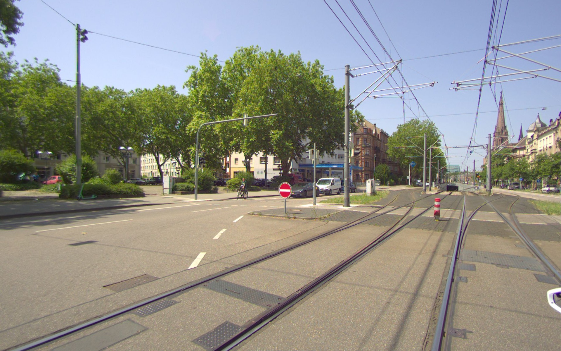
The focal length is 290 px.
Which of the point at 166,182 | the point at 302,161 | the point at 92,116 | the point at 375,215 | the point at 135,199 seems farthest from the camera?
the point at 302,161

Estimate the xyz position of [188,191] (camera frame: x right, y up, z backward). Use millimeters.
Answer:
(-8636, -1182, -26223)

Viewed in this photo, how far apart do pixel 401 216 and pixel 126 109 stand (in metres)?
51.0

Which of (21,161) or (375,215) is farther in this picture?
(21,161)

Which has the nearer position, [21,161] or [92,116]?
[21,161]

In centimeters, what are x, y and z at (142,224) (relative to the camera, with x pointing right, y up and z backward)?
(-436, -141, -896)

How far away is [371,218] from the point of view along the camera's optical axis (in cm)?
1054

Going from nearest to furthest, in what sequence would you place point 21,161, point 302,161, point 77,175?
point 77,175 < point 21,161 < point 302,161

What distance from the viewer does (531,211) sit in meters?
13.6

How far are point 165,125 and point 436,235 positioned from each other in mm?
51596

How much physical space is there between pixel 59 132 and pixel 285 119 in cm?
3059

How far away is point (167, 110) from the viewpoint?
5269cm

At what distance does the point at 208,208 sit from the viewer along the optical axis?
13587 mm

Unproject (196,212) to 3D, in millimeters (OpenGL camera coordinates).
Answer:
(-3618, -1411, -12047)

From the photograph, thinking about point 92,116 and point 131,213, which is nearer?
point 131,213

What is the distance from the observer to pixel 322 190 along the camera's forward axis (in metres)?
31.2

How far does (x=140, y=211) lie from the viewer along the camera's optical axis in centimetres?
1251

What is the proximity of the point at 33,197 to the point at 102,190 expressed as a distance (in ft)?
12.6

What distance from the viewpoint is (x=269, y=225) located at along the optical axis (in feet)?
29.3

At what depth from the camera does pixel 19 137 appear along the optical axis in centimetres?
4362

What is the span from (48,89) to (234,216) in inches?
1958

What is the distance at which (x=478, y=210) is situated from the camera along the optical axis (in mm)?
13633

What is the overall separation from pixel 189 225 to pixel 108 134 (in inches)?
2146
